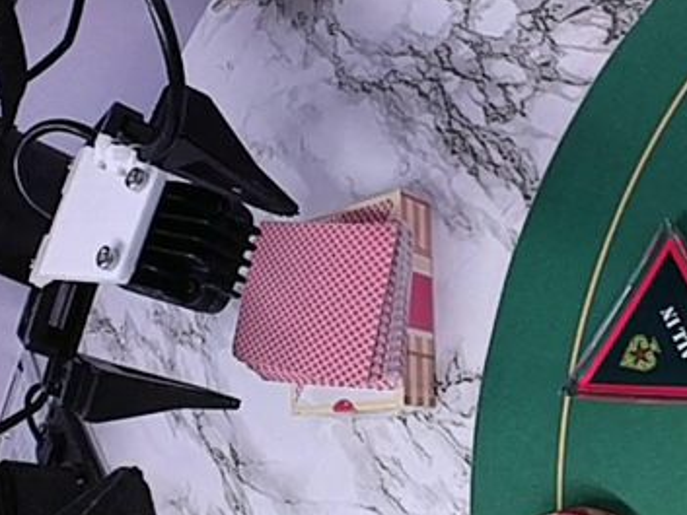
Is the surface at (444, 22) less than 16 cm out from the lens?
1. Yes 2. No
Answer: 2
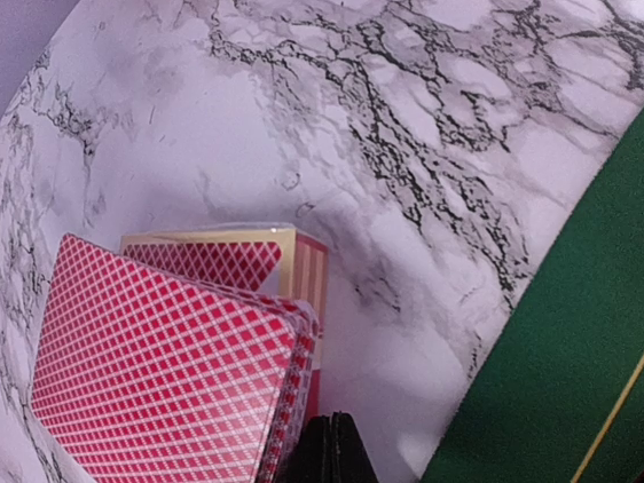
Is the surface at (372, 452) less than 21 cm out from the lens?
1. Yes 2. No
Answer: 1
